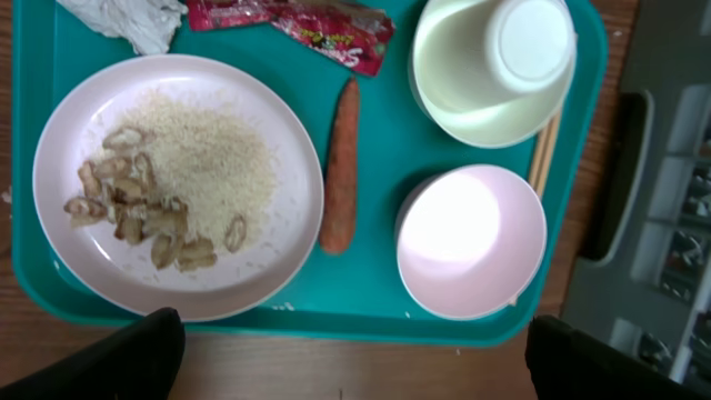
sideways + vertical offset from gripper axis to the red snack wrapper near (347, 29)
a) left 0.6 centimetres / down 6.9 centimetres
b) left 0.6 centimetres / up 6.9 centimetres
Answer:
b)
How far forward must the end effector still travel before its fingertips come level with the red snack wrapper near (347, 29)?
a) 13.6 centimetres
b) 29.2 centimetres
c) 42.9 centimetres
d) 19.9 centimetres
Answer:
d)
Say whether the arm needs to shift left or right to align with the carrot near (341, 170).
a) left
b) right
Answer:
a)
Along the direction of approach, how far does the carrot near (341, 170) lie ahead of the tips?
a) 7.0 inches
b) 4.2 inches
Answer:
a)
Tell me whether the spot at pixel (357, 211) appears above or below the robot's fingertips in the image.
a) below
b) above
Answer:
b)
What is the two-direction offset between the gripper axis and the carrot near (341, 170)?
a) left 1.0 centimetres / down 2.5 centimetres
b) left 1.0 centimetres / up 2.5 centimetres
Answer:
a)
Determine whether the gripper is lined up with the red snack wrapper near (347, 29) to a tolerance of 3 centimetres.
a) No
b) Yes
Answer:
a)
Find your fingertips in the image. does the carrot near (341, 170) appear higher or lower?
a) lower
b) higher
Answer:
b)
